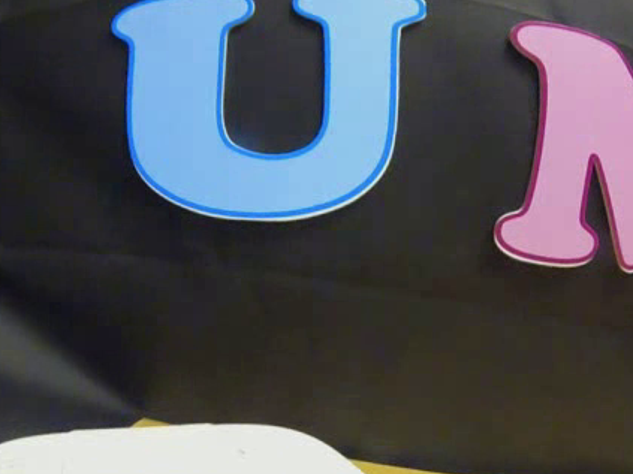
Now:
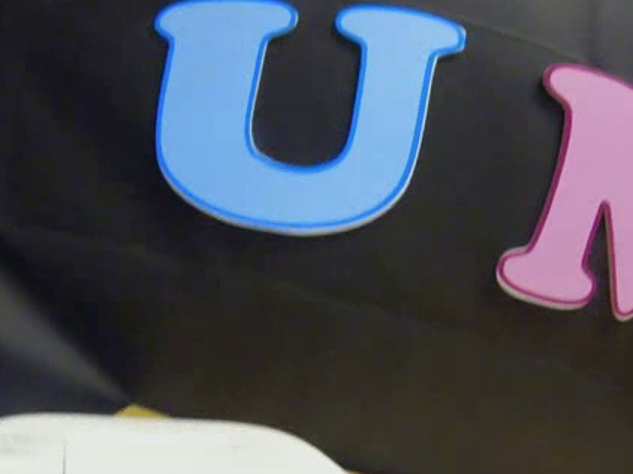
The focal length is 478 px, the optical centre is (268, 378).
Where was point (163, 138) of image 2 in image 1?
[137, 141]
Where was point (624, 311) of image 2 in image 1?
[630, 264]
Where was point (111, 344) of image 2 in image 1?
[111, 357]
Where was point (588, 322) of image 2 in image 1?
[595, 279]
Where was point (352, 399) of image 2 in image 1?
[365, 387]
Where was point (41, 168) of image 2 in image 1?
[17, 186]
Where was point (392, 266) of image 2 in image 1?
[387, 245]
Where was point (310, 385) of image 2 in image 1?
[320, 376]
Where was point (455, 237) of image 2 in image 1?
[446, 206]
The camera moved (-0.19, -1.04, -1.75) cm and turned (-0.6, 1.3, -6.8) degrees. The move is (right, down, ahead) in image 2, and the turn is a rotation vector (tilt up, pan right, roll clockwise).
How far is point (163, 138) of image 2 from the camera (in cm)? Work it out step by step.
Same point in image 1: (137, 141)
Lens distortion: too large to triangulate
Estimated depth ≈ 43.9 cm
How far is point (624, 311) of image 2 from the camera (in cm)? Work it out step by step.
Same point in image 1: (630, 264)
Lens distortion: too large to triangulate
Estimated depth ≈ 40.4 cm
